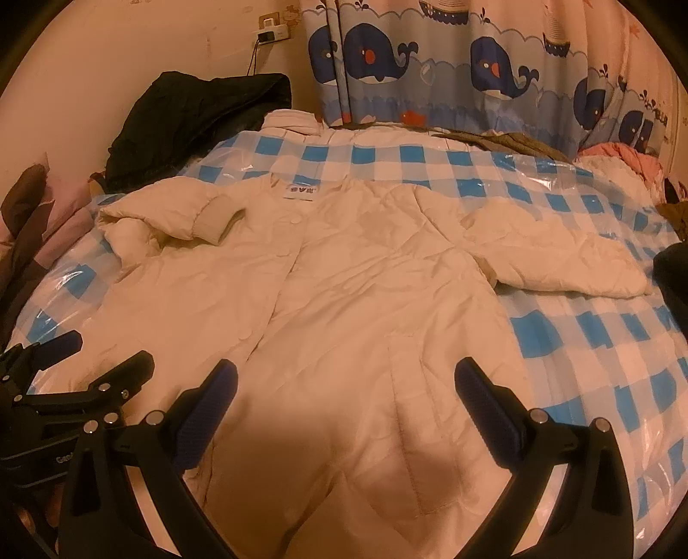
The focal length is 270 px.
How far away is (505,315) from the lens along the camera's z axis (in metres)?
0.251

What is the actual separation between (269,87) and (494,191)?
2.223 ft

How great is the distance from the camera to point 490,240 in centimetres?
33.0

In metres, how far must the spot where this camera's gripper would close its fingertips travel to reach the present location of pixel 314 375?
0.062

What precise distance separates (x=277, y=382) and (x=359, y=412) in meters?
0.061

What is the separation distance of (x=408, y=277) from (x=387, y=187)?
24.5 cm

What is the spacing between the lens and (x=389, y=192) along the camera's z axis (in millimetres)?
435

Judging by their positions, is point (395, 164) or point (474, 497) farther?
point (395, 164)

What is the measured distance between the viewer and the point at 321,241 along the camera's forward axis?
361 millimetres

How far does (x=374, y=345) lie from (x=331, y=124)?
0.812 metres

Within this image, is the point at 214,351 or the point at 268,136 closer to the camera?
the point at 214,351

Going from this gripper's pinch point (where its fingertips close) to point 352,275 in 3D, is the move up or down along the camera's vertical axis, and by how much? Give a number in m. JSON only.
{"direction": "up", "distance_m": 0.050}

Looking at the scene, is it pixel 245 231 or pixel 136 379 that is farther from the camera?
pixel 245 231

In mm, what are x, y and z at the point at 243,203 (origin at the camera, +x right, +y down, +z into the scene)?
(-182, -149, 431)

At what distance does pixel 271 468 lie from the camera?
13.3 cm

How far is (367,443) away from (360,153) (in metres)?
0.575

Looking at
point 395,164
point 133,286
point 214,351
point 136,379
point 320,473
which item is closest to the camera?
point 136,379

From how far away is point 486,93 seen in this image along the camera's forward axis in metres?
0.563

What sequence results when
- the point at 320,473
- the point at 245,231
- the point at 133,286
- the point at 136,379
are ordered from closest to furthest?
the point at 136,379 < the point at 320,473 < the point at 133,286 < the point at 245,231

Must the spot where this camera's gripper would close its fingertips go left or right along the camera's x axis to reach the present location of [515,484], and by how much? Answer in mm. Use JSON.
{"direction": "right", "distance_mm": 40}

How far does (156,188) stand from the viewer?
34.6cm

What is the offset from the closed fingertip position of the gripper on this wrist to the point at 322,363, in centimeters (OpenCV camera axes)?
(-1.8, 1.8, 5.8)

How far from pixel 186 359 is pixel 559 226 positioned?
0.587m

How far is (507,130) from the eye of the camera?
61.3 centimetres

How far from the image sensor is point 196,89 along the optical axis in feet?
1.745

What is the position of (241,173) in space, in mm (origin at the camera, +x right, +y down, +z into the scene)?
(-224, -247, 505)

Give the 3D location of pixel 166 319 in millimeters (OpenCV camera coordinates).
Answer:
(-200, 36, 245)
